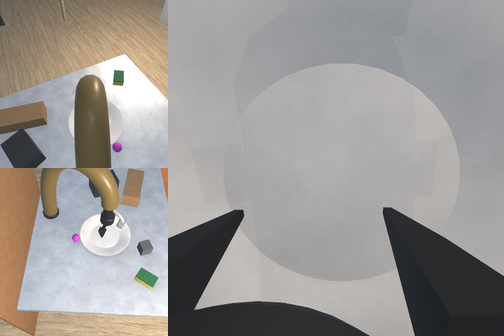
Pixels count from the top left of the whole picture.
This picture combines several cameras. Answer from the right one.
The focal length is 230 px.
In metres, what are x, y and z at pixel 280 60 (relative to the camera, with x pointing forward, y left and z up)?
(0.120, 0.029, 0.056)

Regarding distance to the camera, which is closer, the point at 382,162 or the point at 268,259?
the point at 382,162

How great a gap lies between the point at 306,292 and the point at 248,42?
0.553 ft

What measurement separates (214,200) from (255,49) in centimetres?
9.5

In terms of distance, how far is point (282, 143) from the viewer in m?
0.137

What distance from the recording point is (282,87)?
0.127 meters

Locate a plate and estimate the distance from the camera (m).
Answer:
(334, 143), 0.137 m

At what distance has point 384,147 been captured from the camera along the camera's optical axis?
0.451 ft

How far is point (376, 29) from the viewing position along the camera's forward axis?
0.368 ft

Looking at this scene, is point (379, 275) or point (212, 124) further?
point (379, 275)

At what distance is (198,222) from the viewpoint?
0.491ft

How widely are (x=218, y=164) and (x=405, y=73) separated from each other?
0.122 m

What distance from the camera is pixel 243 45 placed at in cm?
11.4

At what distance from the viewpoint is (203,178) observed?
142 mm

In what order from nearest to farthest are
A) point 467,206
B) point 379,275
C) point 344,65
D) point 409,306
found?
point 409,306 → point 344,65 → point 467,206 → point 379,275

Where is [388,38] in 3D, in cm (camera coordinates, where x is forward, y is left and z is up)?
(11.4, -2.6, 6.5)

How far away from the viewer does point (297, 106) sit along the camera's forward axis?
0.130m

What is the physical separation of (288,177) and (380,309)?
4.79 inches
